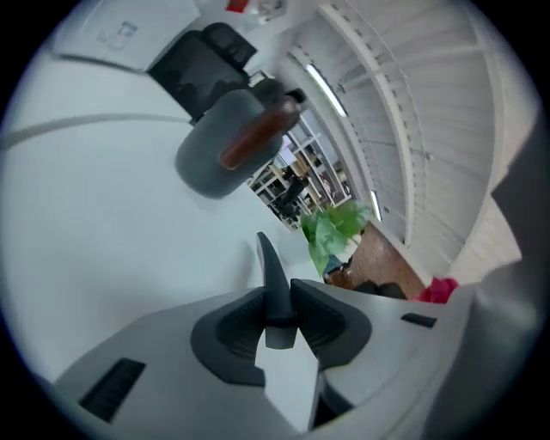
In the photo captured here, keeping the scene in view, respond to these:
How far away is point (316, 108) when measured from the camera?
8.819ft

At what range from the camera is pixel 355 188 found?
4074mm

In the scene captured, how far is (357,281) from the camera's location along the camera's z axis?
3347 millimetres

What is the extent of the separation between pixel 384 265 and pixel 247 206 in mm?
4639

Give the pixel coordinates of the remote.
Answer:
[271,273]

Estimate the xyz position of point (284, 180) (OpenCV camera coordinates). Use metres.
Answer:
(0.236, -1.028, 3.499)

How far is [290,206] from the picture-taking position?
2557 mm

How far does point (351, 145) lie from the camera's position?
118.99 inches

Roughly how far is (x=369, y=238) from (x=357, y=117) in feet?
12.34

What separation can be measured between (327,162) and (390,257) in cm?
346.7

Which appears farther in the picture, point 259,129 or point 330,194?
point 330,194

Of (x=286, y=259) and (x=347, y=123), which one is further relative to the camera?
(x=347, y=123)

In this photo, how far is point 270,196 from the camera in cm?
360.0

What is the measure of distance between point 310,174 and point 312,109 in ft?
6.18

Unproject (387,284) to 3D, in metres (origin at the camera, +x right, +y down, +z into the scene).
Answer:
(0.816, 0.495, 0.716)

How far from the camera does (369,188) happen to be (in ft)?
11.64

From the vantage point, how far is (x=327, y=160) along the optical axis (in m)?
2.96

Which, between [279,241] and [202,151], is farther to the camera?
[279,241]
